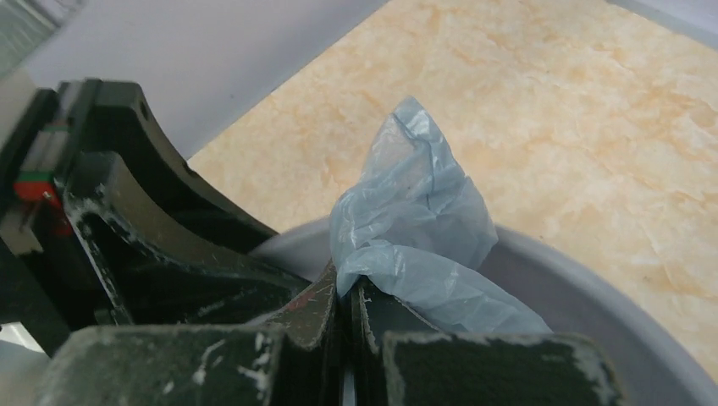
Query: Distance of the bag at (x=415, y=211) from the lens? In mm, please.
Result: 126 millimetres
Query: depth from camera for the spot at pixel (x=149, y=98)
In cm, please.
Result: 57.5 centimetres
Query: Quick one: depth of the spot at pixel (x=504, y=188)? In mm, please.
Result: 434 millimetres
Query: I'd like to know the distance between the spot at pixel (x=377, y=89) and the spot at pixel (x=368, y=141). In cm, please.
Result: 9.2 centimetres
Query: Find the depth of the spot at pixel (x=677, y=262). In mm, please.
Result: 352 millimetres
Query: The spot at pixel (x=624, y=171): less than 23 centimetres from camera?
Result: Nope
